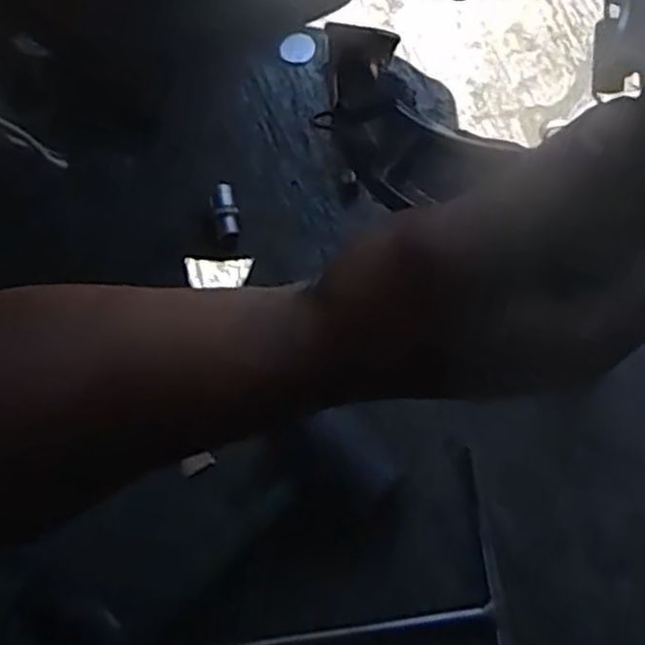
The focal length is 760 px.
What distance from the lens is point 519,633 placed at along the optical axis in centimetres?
46.3

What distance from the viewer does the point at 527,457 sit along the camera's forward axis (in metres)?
0.495

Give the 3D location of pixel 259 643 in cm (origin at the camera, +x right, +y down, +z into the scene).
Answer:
(-3.6, 18.7, 47.7)

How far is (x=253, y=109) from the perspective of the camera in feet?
1.914

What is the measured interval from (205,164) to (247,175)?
0.107 feet

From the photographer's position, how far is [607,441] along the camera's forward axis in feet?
1.616

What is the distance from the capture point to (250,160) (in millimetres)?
576

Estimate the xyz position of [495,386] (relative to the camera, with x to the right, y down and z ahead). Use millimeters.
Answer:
(55, 19, 238)

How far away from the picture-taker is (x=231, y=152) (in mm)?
576

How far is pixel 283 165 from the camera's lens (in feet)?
1.883

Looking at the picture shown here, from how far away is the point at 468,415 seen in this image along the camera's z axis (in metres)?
0.497

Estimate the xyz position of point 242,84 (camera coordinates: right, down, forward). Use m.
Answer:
(-0.063, -0.189, 0.582)

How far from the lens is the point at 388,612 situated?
47.2cm
